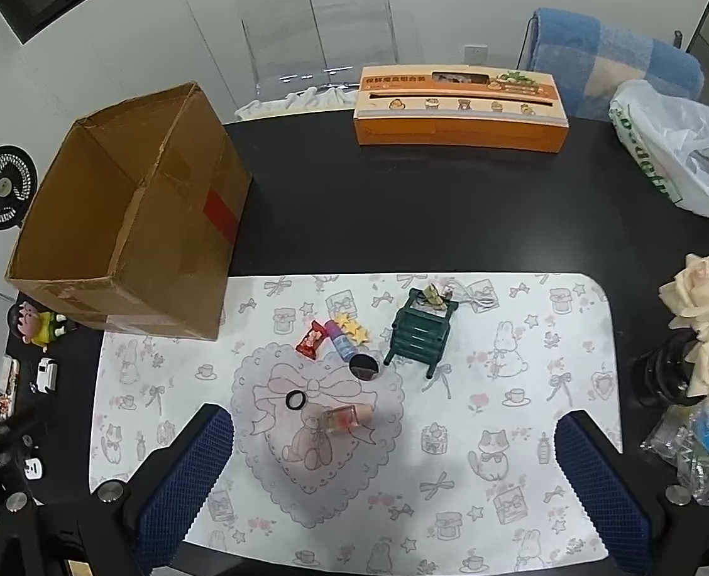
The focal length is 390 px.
Question: What is the distance between the camera and the white patterned mat at <516, 380> (mm)?
Answer: 449

Question: What is the distance between the camera and the small green toy cabinet at <419, 333> (mm)?
Answer: 458

Question: What is the distance between the camera and the black round lid at <364, 367> (mm)?
Answer: 474

Question: What is the distance between the camera and the red wrapper at <312, 340> (mm)?
Answer: 498

